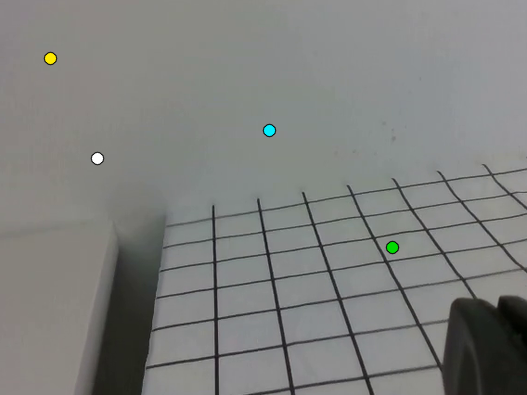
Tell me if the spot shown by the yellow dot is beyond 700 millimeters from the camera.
no
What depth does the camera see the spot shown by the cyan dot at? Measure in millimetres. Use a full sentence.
The z-distance from the camera to the spot shown by the cyan dot is 584 millimeters.
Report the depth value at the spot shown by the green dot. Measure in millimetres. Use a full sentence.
The spot shown by the green dot has a depth from the camera of 505 millimeters.
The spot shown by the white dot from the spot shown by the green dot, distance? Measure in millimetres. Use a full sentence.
The Euclidean distance from the spot shown by the white dot to the spot shown by the green dot measures 309 millimeters.
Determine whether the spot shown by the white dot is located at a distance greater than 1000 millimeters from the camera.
no
